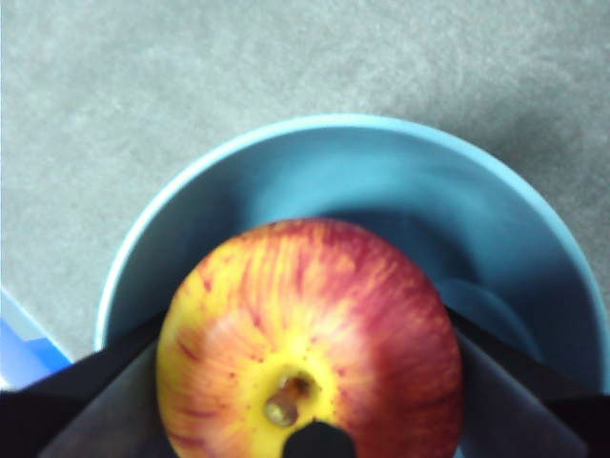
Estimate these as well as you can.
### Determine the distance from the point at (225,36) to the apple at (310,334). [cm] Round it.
The Euclidean distance from the point at (225,36) to the apple at (310,334) measures 13 cm.

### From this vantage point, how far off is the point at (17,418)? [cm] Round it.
The depth of the point at (17,418) is 6 cm.

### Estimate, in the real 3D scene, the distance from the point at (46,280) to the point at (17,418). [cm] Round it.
The direct distance between the point at (46,280) and the point at (17,418) works out to 13 cm.

